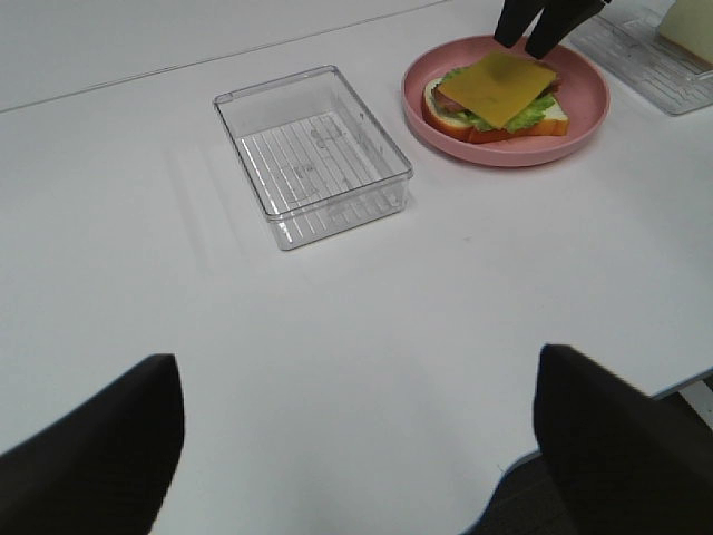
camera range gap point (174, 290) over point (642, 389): 7 centimeters
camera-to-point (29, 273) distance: 47 centimeters
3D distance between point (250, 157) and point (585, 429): 50 centimeters
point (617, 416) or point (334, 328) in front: Point (617, 416)
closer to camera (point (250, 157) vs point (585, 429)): Point (585, 429)
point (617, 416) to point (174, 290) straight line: 41 centimeters
